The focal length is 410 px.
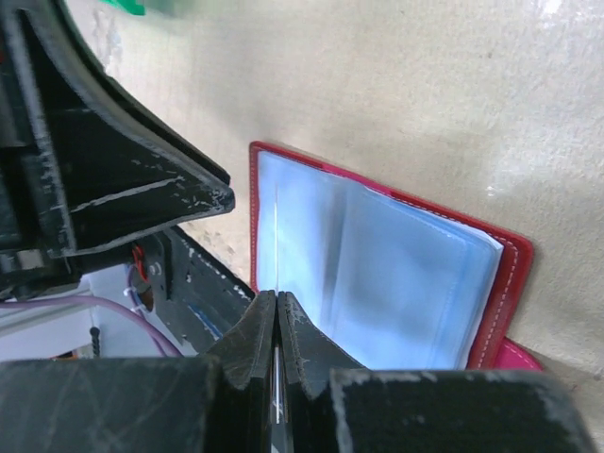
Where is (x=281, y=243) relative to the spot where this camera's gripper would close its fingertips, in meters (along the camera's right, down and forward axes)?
(-0.003, -0.019, 0.093)

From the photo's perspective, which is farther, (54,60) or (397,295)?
(397,295)

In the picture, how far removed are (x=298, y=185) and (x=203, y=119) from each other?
11.4cm

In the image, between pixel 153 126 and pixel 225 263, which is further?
pixel 225 263

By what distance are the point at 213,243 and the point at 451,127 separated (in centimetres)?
21.9

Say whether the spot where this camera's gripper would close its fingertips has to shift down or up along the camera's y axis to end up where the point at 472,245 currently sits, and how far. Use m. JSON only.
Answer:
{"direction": "up", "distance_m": 0.021}

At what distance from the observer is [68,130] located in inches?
6.19

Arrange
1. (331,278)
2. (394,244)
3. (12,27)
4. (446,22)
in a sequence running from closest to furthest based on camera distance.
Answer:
(12,27)
(446,22)
(394,244)
(331,278)

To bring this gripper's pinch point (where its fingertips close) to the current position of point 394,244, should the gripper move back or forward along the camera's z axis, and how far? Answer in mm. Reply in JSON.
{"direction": "forward", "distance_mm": 30}

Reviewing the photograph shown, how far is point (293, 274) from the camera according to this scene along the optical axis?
240 mm

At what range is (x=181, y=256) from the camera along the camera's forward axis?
14.65 inches

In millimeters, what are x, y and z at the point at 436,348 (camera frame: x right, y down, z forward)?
(56, 51, 172)

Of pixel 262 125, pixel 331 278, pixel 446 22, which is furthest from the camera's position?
pixel 262 125

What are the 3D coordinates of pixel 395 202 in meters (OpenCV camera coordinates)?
(0.039, -0.010, 0.173)

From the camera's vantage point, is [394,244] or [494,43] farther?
[394,244]

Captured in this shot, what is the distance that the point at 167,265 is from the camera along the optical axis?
0.392 metres

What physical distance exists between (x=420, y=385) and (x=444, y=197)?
0.140m

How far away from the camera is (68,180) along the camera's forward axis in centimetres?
16.6

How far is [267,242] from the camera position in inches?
9.87

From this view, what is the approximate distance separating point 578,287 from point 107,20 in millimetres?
428

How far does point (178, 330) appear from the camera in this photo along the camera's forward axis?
417 mm

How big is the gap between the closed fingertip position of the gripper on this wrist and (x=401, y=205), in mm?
66

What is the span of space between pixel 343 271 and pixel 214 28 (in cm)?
16.8

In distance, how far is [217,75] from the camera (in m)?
0.261

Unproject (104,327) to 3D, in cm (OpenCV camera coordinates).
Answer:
(-36.3, 18.4, 73.0)

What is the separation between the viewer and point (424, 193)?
16.8 centimetres

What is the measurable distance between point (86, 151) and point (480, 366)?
18.0 cm
